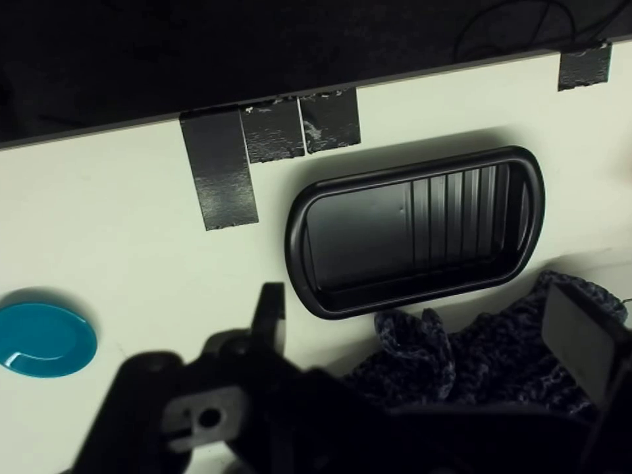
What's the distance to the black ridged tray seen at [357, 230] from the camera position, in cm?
47.6
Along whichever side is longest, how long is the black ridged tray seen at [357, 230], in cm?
25.9
